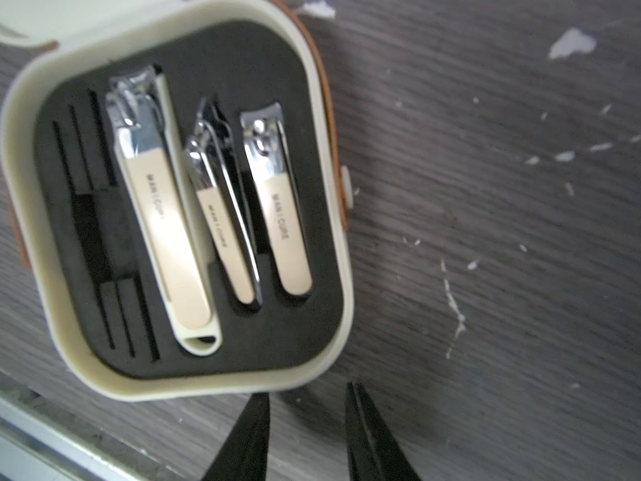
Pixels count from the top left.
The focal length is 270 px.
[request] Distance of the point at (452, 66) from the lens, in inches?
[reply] 3.2 in.
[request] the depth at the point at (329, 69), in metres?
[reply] 0.085 m.
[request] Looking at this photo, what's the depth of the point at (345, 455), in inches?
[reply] 4.1 in.
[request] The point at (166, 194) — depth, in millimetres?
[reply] 81 mm.
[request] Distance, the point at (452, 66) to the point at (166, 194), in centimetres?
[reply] 9.3 cm.
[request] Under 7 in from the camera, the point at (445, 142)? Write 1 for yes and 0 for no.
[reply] 1
